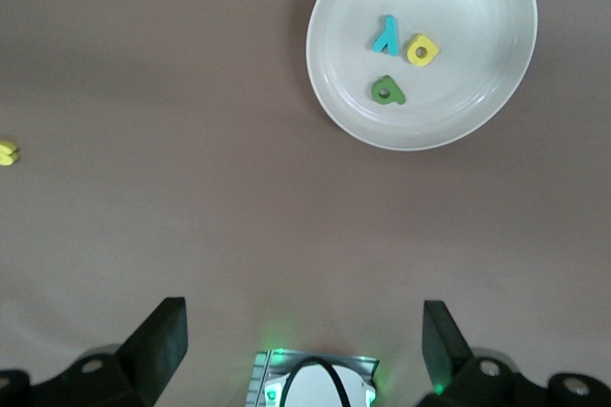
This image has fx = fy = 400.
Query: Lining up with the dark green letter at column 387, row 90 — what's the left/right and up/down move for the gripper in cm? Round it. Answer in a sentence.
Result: Move the gripper 6 centimetres right and 10 centimetres up.
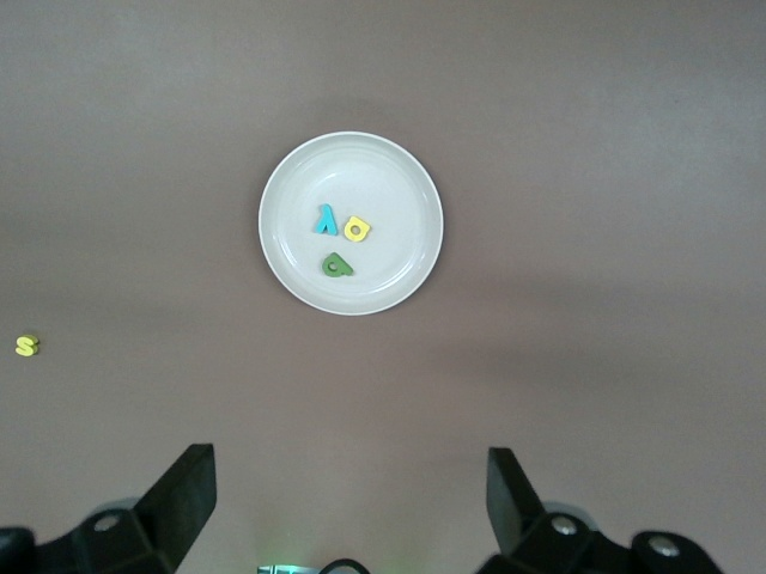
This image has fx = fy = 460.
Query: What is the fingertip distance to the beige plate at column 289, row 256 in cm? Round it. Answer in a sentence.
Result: I estimate 38 centimetres.
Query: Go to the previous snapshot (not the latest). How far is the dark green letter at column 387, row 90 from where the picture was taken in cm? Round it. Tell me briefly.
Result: 38 centimetres.
